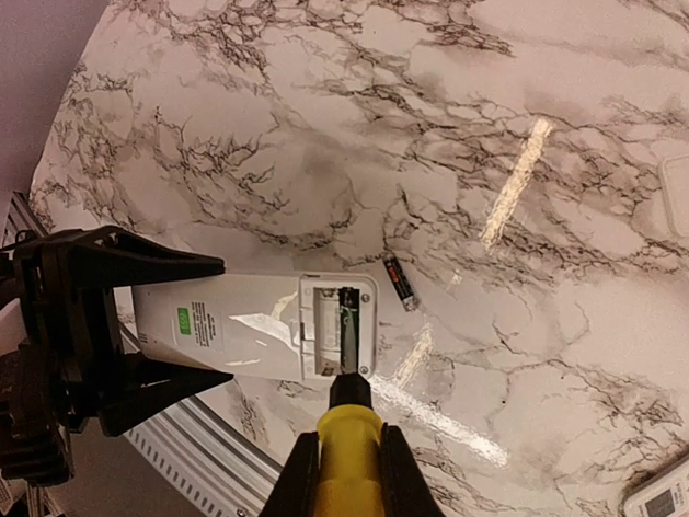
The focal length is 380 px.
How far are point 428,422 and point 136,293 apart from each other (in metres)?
0.214

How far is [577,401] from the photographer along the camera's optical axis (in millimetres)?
219

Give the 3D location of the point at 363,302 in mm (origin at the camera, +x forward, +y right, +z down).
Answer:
(171, 8, 20)

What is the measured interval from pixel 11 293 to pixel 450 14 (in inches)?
13.36

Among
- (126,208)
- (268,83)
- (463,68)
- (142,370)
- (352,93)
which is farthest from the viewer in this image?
(126,208)

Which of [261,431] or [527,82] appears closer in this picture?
[527,82]

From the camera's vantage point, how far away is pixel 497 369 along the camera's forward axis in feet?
0.787

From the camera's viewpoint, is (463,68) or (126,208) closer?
(463,68)

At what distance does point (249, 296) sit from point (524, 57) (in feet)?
0.811

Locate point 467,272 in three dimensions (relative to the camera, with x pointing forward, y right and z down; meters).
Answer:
(0.247, 0.083, 0.009)

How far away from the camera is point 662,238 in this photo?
199mm

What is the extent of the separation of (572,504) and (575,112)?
295 millimetres

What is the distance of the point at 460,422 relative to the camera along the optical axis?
248mm

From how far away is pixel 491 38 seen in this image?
23.6cm

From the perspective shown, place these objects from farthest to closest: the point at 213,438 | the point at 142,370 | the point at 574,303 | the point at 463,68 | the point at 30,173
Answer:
the point at 30,173
the point at 213,438
the point at 463,68
the point at 574,303
the point at 142,370

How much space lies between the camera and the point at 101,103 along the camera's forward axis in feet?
1.248

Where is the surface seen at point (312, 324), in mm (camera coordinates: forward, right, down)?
(174, -15, 31)

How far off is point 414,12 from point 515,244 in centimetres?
19.6

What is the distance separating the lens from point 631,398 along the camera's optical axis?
0.205 m

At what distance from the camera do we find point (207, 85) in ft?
1.048

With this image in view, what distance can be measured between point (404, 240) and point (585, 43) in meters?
0.208

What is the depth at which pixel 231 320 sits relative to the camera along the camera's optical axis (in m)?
0.181

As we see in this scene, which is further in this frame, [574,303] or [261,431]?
[261,431]
